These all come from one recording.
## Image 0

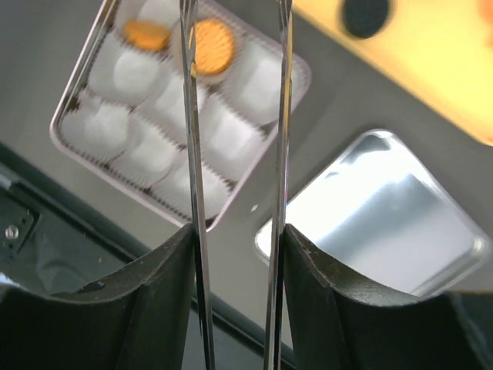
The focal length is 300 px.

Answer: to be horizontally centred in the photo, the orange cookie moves right.
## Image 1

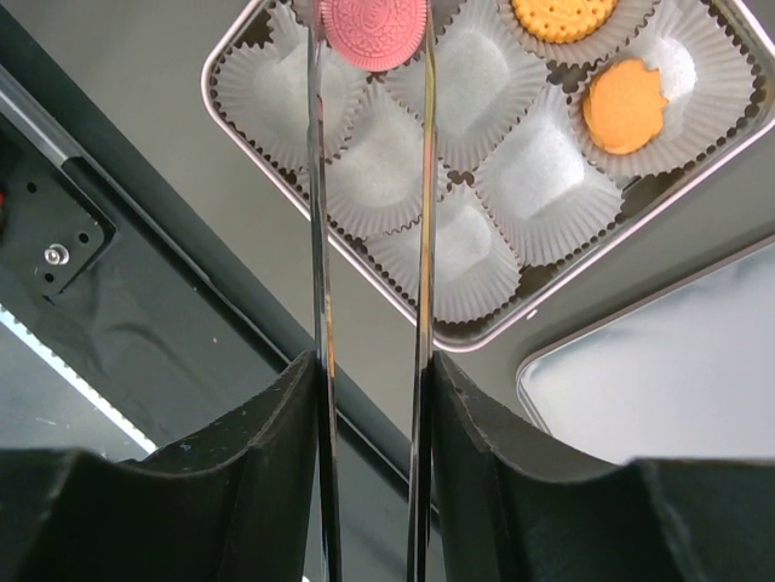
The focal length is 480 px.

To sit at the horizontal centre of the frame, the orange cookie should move left.
